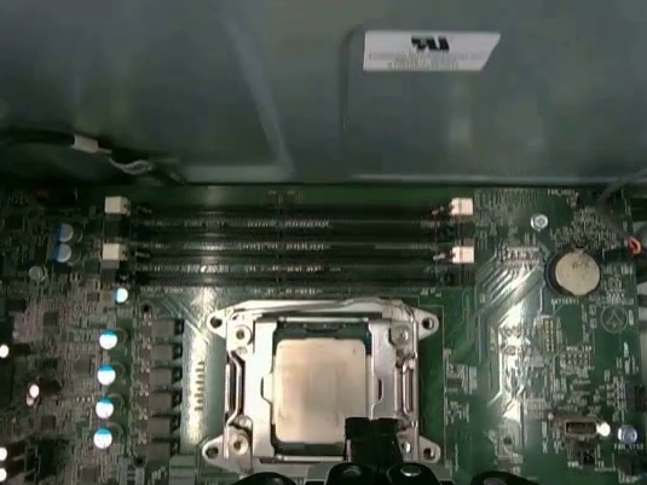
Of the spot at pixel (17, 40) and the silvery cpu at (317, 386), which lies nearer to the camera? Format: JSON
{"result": "spot at pixel (17, 40)"}
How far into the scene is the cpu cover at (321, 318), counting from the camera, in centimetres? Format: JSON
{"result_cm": 20.9}
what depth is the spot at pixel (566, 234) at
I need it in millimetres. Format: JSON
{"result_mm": 215}
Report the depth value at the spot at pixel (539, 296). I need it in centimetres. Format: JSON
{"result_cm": 21.2}
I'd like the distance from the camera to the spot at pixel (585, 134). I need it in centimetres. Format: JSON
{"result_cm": 16.2}
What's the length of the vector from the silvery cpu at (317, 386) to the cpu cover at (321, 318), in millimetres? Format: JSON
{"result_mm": 29}
